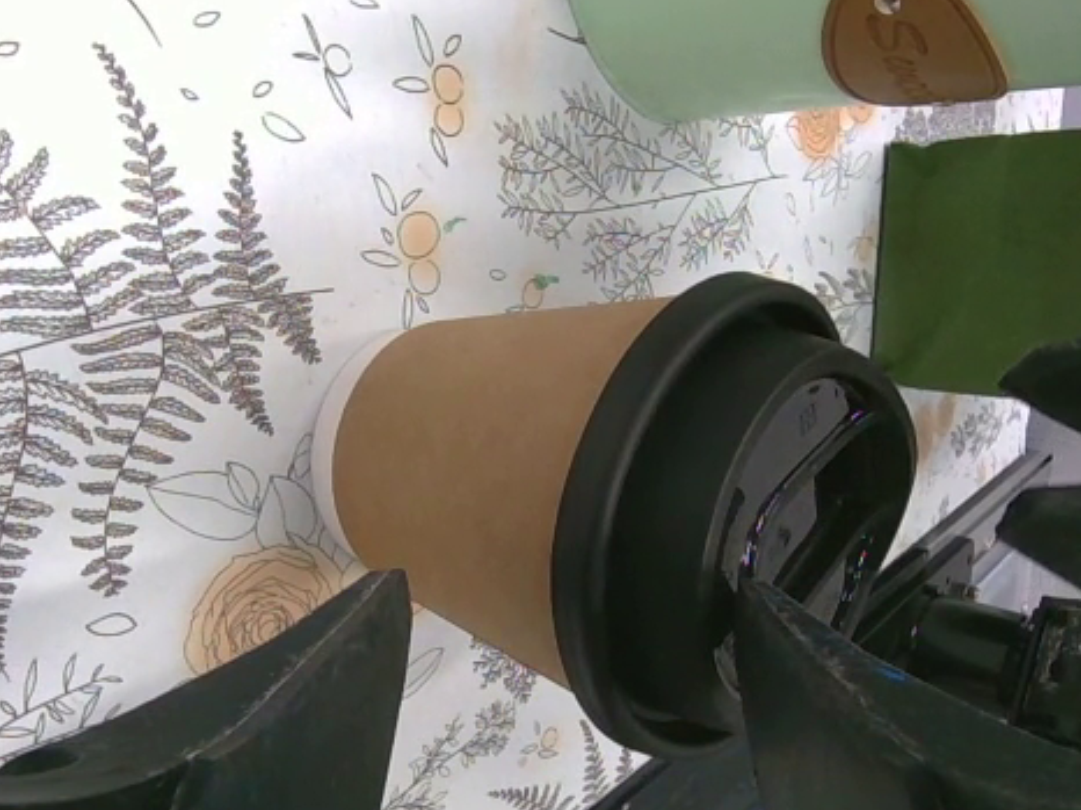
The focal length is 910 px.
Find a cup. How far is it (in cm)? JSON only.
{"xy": [576, 476], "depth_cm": 14.2}
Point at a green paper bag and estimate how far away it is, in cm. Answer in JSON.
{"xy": [1028, 240], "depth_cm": 37.9}
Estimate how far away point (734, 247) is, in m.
0.327
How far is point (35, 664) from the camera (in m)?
0.167
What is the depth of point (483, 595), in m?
0.167
